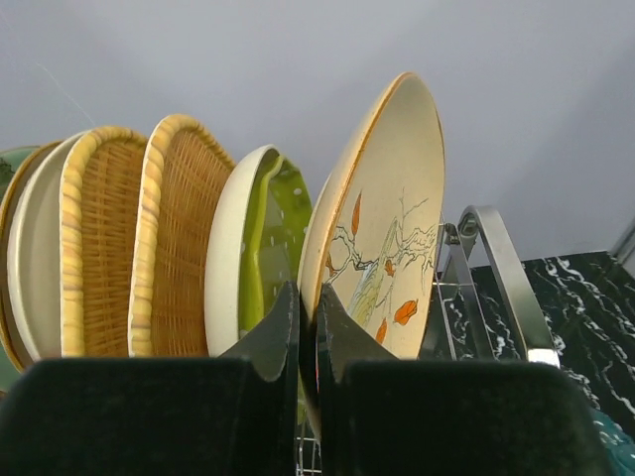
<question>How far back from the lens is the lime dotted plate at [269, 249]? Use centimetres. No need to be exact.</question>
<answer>23</answer>
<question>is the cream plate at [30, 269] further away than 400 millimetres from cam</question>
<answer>No</answer>
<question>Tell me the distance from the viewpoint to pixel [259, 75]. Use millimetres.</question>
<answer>500</answer>
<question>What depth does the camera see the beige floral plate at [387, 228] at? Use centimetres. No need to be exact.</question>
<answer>23</answer>
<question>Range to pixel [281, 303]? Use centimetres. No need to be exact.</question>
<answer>11</answer>
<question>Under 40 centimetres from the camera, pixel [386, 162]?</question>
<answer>Yes</answer>
